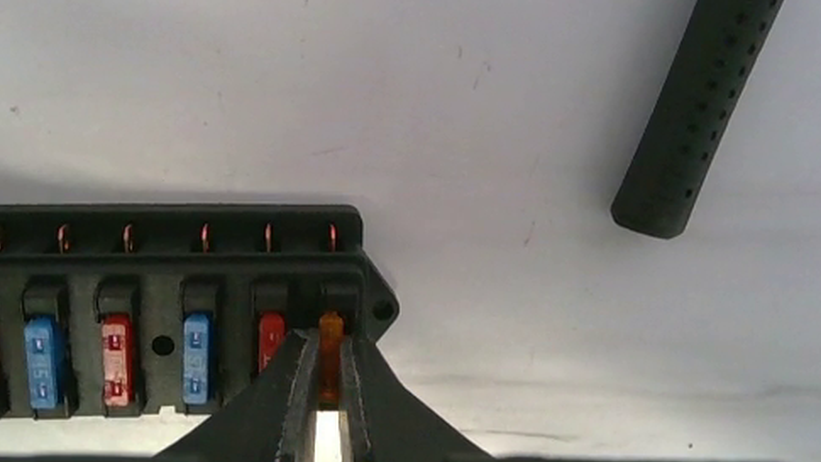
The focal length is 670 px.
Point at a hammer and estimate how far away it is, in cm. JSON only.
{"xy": [716, 58], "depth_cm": 15.6}
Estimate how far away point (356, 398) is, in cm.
10.1
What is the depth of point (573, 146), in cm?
17.3
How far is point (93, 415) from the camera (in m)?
0.165
